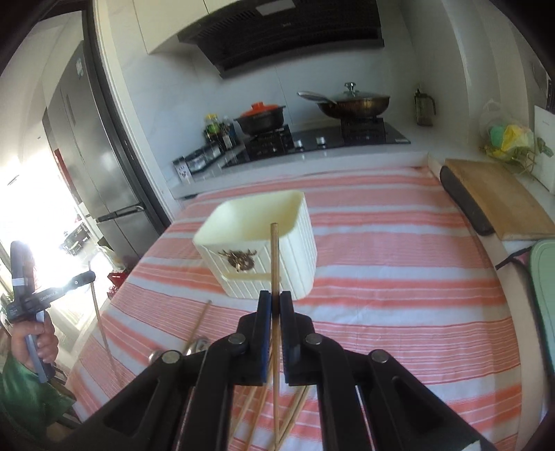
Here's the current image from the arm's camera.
camera distance the surface at <293, 105> minus the surface at <245, 229> (cm)	61.6
the surface at <440, 151> vs the surface at <346, 99> nearer	surface at <440, 151>
the surface at <118, 154> observed depth (cm)	73.9
